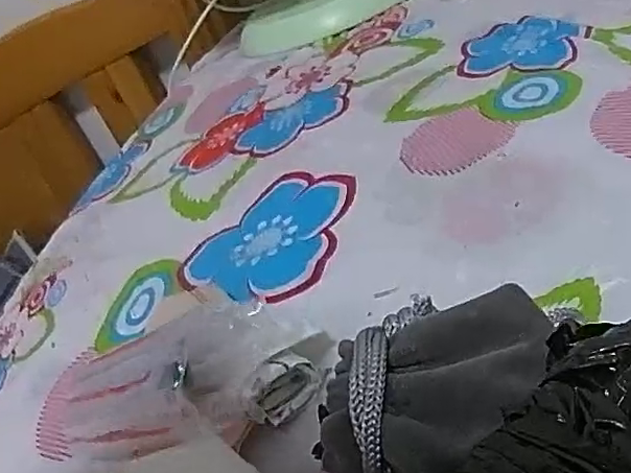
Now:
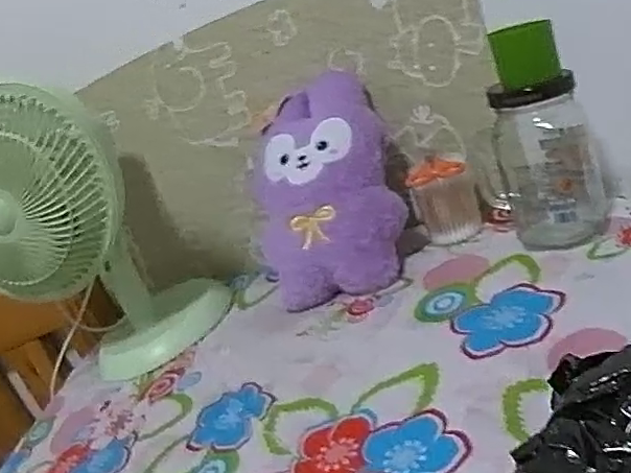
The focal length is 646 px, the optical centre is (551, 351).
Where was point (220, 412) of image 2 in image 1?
[503, 41]
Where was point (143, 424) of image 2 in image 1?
[356, 71]
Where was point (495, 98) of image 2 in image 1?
out of view
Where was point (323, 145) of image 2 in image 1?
out of view
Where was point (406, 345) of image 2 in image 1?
out of view
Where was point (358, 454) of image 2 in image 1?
out of view
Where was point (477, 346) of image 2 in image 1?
out of view
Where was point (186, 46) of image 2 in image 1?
out of view
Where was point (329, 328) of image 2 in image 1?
out of view
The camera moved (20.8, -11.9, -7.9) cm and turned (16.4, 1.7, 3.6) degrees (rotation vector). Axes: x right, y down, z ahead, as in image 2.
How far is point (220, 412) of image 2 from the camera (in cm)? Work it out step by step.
In image 1: (503, 41)
Lens distortion: too large to triangulate
Depth by eye: about 45.0 cm
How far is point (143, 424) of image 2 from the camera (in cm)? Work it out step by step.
In image 1: (356, 71)
Lens distortion: too large to triangulate
Depth by eye: about 46.4 cm
